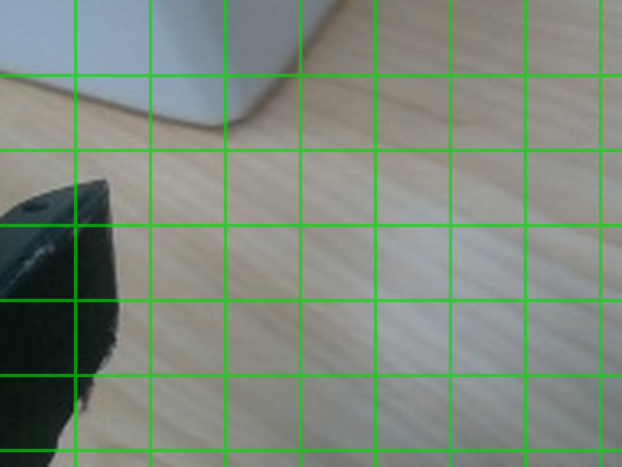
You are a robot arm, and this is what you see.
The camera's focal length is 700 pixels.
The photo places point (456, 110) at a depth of 20.9 cm.
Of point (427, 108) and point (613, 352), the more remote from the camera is point (427, 108).
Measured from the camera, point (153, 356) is 18.1 cm away.
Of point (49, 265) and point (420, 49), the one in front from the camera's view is point (49, 265).
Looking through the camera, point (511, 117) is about 20.4 cm away.
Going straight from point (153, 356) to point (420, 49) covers 12.8 cm.
